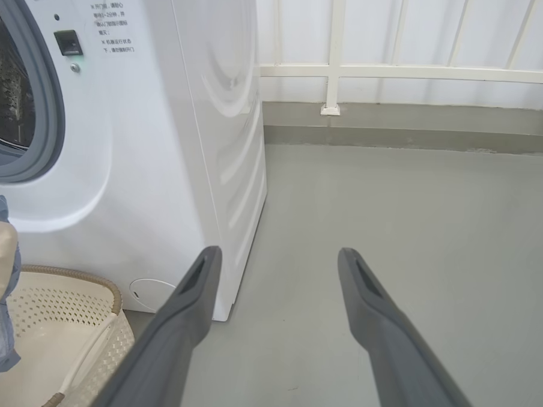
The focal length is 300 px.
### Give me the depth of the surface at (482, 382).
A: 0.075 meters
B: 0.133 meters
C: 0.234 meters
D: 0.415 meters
D

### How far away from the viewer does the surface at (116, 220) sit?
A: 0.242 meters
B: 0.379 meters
B

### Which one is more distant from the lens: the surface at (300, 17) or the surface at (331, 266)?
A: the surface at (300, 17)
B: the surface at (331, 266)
A

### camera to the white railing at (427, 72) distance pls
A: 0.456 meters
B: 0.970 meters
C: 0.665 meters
B

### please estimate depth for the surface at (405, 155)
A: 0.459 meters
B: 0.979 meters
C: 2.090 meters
B

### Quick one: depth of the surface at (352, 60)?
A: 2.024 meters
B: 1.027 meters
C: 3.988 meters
B

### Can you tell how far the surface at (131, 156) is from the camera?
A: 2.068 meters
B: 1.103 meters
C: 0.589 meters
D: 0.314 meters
D

